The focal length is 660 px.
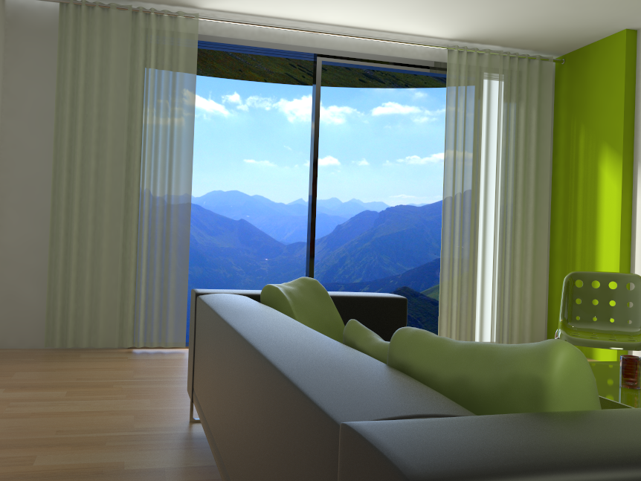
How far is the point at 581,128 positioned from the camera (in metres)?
5.70

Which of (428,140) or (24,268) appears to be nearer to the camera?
(24,268)

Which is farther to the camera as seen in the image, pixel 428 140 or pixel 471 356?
pixel 428 140

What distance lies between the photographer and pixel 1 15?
462 centimetres

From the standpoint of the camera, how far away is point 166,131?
501 centimetres

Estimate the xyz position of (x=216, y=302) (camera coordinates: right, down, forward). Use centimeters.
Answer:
(-39, 24, 250)

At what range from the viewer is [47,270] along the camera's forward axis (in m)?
4.88

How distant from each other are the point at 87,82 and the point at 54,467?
326 centimetres

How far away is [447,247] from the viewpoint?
5.64 metres

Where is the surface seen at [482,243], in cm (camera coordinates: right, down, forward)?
(139, 3, 571)

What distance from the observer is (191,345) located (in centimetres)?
298

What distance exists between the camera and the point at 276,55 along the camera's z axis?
18.1 feet

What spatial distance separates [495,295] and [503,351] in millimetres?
4846

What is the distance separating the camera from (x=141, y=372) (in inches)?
165

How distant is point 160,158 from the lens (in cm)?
496

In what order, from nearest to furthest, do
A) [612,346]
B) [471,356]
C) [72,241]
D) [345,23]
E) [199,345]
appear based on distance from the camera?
[471,356] → [199,345] → [612,346] → [72,241] → [345,23]

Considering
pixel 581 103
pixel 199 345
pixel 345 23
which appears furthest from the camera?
pixel 581 103

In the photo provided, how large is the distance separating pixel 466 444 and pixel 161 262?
445 cm

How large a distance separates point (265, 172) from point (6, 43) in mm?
6981

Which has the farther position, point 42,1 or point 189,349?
point 42,1

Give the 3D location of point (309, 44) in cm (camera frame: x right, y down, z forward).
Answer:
(-9, -162, 543)

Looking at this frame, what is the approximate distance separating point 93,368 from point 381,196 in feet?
26.6

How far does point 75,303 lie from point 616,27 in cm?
466
